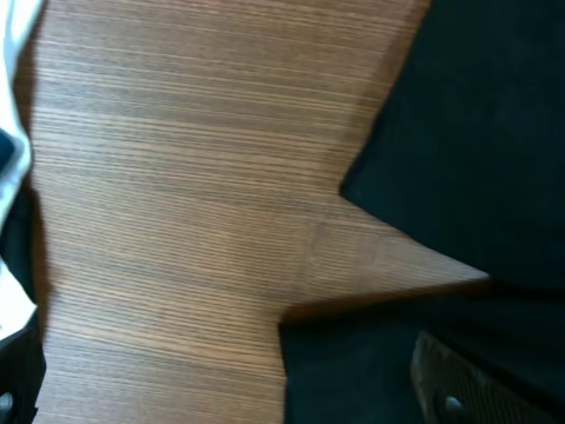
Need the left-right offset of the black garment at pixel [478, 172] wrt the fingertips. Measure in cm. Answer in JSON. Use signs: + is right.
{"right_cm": 13.8}

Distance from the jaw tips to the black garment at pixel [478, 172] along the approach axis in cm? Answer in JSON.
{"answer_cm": 12.9}

